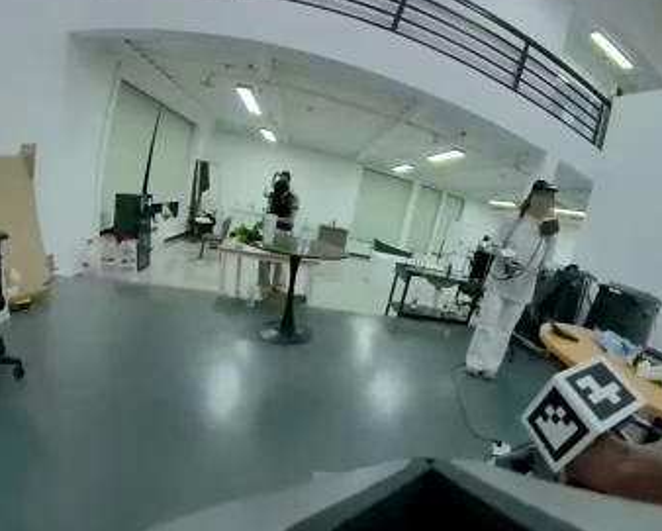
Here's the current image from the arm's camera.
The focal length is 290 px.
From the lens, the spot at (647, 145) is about 2.14 m away.
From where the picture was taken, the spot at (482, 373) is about 2.04 m away.
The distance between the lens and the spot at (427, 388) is 1.80 m.
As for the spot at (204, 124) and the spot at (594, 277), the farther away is the spot at (204, 124).
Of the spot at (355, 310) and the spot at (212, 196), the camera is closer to the spot at (355, 310).
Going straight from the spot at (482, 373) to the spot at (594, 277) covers 2.09 m.
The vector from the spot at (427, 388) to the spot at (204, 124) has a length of 6.71 m.
